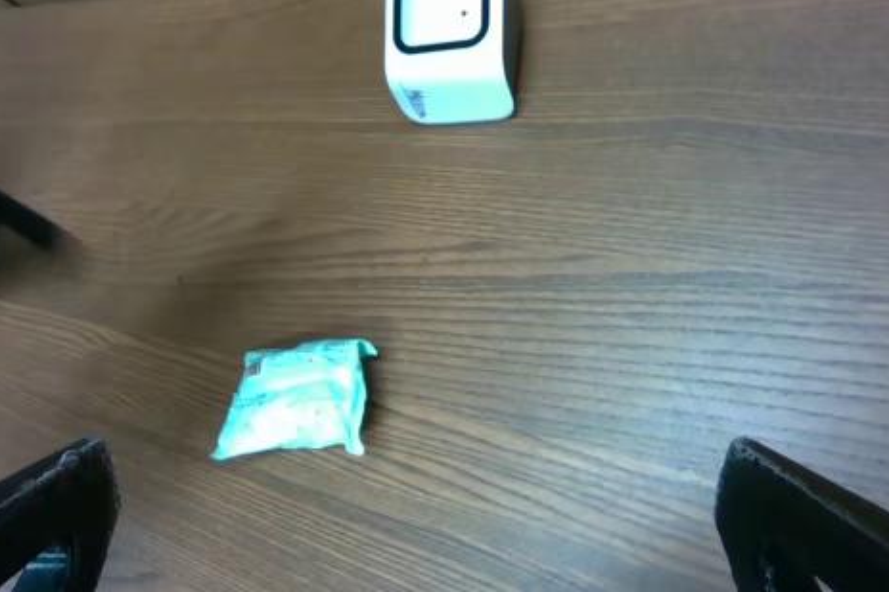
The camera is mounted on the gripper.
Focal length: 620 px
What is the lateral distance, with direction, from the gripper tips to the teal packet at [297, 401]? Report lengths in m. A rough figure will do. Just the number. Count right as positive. -0.08
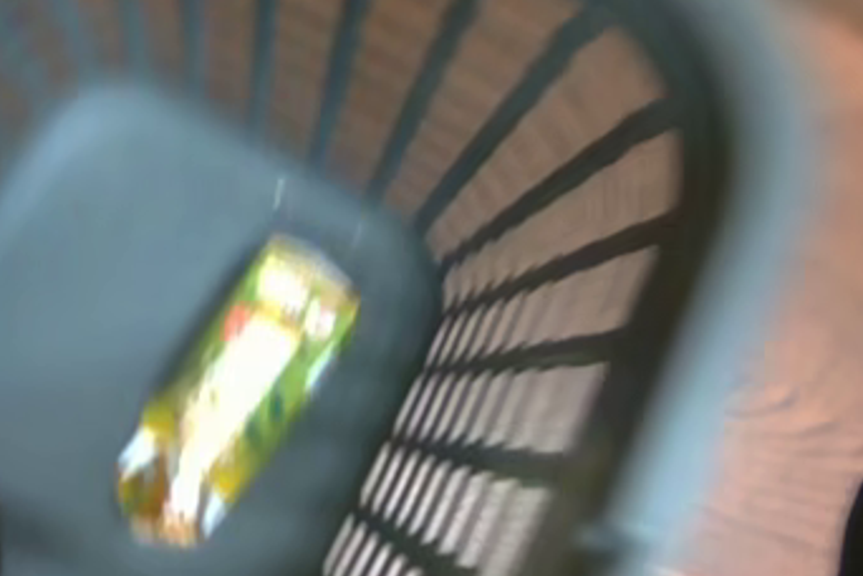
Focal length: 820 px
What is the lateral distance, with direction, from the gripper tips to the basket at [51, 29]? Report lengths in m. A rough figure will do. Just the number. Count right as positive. -0.16
